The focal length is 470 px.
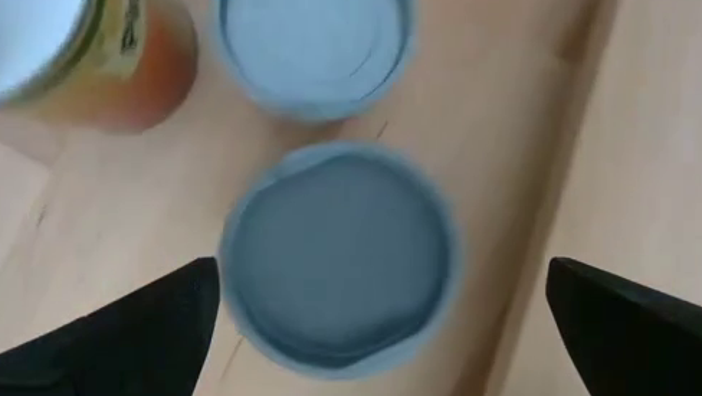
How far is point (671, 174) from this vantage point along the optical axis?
0.172m

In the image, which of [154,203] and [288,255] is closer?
[288,255]

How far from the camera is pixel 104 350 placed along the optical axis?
0.065 meters

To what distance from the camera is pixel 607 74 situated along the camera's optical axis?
0.167 meters

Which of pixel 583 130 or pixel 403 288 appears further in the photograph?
pixel 583 130

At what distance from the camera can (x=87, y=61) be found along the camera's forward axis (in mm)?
109

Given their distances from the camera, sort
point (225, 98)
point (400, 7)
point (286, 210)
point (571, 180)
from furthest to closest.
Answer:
1. point (225, 98)
2. point (571, 180)
3. point (400, 7)
4. point (286, 210)

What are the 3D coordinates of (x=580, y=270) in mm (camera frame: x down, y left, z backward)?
(15, -47, -97)

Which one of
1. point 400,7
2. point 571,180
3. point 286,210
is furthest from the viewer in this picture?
point 571,180

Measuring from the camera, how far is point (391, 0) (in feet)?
0.489

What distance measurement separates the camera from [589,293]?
0.299 ft

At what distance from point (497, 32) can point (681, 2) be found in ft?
0.221

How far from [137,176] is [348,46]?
110 millimetres

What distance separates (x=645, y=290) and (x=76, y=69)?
0.424 ft

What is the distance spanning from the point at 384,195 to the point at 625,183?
10.0 centimetres

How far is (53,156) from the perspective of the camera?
0.195m

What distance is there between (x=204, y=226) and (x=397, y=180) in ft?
0.356

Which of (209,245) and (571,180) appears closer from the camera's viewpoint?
(571,180)

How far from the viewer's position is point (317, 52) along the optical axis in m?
0.152

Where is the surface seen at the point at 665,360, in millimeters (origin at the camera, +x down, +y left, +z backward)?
(25, -49, -73)

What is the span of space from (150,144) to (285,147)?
0.057 metres

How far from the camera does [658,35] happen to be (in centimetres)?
16.7

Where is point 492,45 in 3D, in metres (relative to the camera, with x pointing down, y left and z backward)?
(-0.068, -0.063, -0.207)
